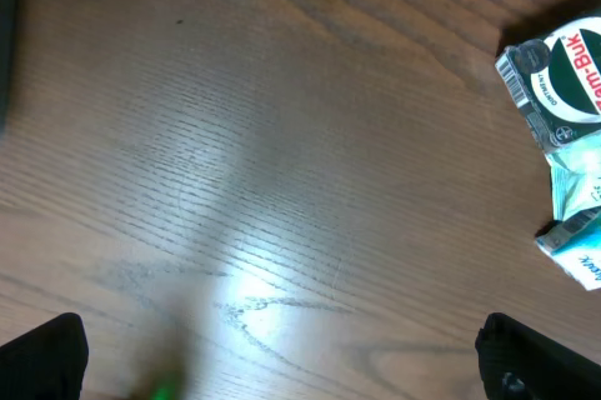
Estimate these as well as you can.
the green Zam-Buk sachet at [587, 76] offset above or below gripper aim (wrist camera) (cm): 3.5 up
fingertips to the small barcode at [506, 70] (cm): 21.6
the green Zam-Buk sachet at [587, 76] lateral side: right
TCP to the green Zam-Buk sachet at [587, 76] along tool axis (cm): 14.9
